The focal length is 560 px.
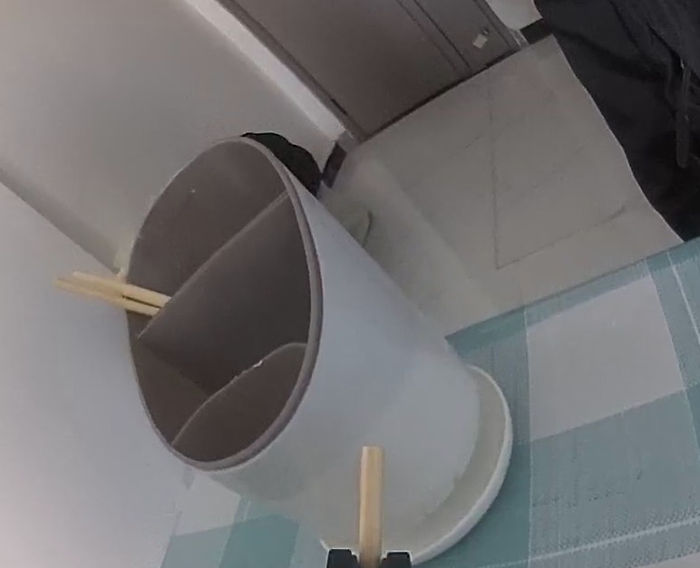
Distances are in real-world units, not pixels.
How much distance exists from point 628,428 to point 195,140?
180.4 centimetres

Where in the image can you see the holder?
(319, 376)

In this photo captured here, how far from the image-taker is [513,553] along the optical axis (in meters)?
0.195

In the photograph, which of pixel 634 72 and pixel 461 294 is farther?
pixel 461 294

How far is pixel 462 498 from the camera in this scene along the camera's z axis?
208 millimetres

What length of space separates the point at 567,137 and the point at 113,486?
1.348 m

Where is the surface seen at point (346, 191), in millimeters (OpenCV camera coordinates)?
(-13, -362, 2161)

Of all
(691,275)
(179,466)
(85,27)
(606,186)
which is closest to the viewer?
(691,275)

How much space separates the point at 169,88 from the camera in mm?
1815

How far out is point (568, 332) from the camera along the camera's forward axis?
26.4cm

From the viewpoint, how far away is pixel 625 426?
0.202 meters

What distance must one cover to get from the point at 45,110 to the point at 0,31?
359 mm

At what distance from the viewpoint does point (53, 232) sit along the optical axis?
1.209 meters

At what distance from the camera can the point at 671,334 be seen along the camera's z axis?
217mm

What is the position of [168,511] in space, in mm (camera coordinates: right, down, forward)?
(-410, 485, 1115)

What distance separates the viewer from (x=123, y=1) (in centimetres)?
183.5

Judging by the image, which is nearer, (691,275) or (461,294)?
(691,275)

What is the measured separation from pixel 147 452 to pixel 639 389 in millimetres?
1146
